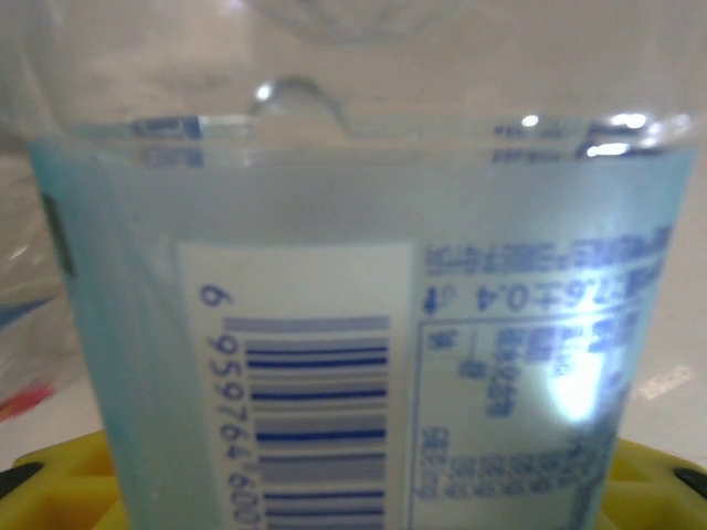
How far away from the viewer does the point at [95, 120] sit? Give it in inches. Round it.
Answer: ~9 inches
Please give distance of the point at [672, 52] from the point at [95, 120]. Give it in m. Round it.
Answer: ~0.26 metres
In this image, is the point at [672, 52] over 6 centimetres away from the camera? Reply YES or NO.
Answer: YES
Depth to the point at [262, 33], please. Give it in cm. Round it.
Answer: ~20 centimetres
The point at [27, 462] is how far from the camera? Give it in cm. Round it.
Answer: ~6 centimetres
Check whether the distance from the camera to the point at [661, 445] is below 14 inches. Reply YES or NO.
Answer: YES
